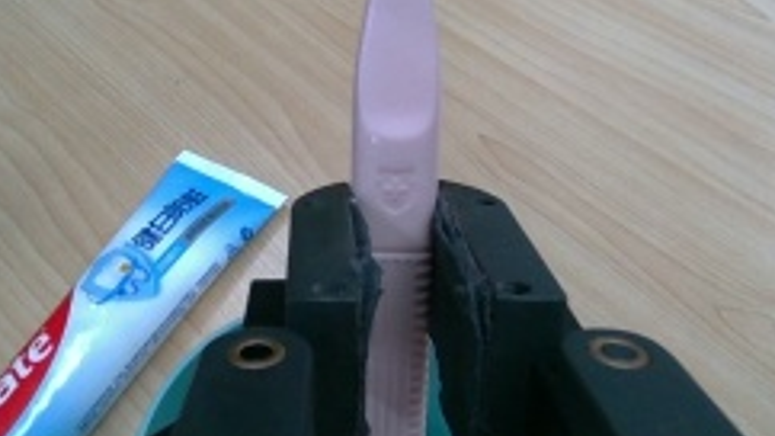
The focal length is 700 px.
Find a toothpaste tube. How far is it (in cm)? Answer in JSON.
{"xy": [206, 206], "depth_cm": 30.8}
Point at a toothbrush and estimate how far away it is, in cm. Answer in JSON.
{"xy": [395, 65], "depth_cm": 8.4}
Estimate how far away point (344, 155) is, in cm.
33.6
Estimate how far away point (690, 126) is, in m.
0.327
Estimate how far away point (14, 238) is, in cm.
32.7
